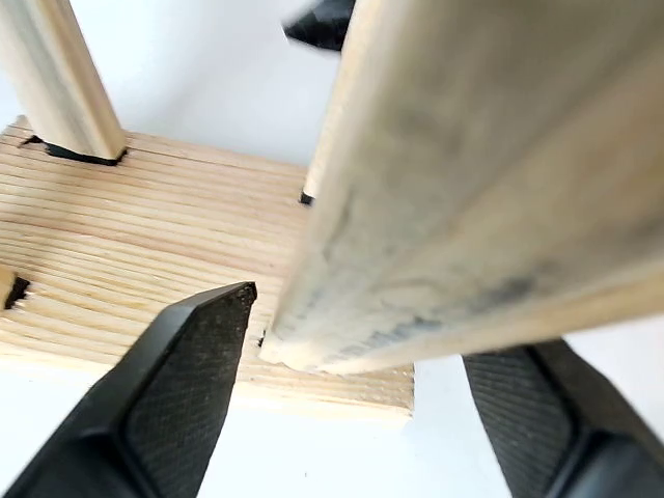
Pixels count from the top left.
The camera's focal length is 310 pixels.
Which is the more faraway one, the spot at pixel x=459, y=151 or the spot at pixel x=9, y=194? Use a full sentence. Between the spot at pixel x=9, y=194 and the spot at pixel x=459, y=151, the one that lies farther from the camera is the spot at pixel x=9, y=194.
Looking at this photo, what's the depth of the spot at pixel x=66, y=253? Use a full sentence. From the lens, the spot at pixel x=66, y=253 is about 14.4 centimeters away.
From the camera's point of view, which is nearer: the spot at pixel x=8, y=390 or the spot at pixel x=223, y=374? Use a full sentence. Of the two, the spot at pixel x=8, y=390 and the spot at pixel x=223, y=374, the one nearest the camera is the spot at pixel x=223, y=374.
